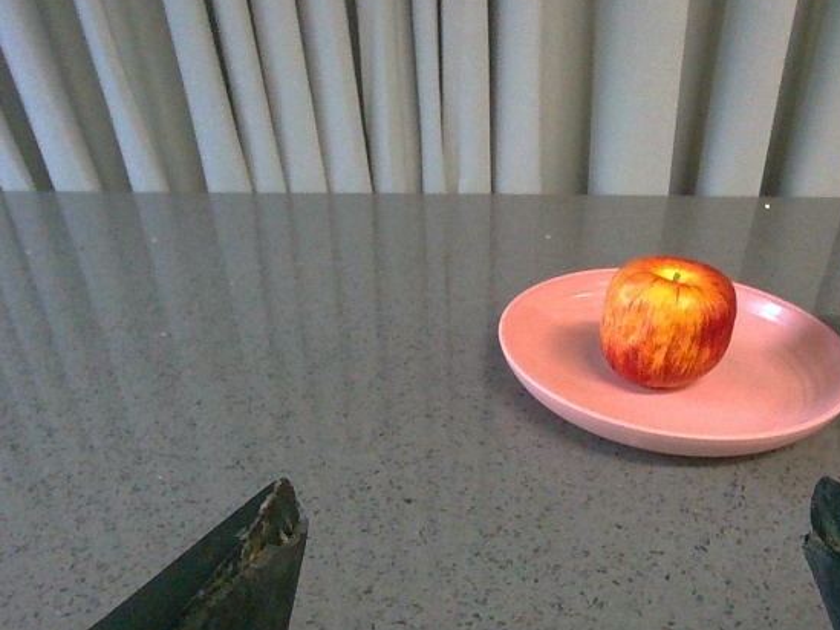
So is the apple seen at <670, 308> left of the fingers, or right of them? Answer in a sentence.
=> Measured against the claw, the apple seen at <670, 308> lies right.
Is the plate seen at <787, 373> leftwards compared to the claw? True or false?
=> false
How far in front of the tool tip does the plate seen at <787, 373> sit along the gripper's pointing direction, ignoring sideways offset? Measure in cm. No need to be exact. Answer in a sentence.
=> The remaining forward travel before the fingers are even with the plate seen at <787, 373> is 22 cm.
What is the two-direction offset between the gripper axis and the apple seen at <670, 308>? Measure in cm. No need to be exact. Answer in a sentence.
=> The sideways and vertical offset from the gripper's axis to the apple seen at <670, 308> is 8 cm right and 6 cm down.
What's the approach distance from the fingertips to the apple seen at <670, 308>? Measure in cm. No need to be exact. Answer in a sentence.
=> Only counting the approach direction, the apple seen at <670, 308> is forward of the fingertip plane by 20 cm.
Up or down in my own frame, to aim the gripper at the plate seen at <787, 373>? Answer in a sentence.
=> In the gripper frame, the vertical direction toward the plate seen at <787, 373> is down.
